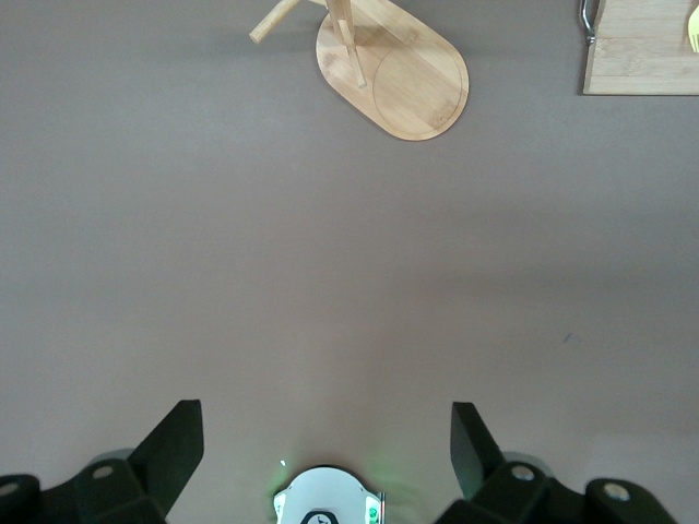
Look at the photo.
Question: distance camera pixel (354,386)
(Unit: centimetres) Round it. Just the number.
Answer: 69

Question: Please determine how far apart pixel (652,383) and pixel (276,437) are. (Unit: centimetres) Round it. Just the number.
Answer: 62

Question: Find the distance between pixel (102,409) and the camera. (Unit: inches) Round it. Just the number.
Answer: 28

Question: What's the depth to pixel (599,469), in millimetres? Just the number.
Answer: 720

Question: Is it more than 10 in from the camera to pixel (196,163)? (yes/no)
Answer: Yes.

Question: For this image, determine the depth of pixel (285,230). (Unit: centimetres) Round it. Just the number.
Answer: 63

